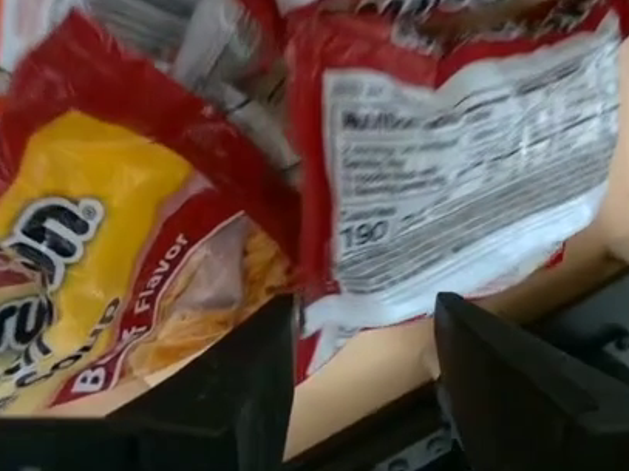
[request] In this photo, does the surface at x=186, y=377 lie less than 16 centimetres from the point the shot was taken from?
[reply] yes
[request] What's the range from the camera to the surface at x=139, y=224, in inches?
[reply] roughly 4.9 inches
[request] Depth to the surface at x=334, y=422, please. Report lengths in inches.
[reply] roughly 9.3 inches
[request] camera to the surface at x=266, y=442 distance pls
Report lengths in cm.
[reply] roughly 7.9 centimetres
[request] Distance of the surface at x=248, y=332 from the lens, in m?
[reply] roughly 0.084 metres
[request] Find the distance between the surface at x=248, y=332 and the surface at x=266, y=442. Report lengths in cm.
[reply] roughly 1.7 centimetres
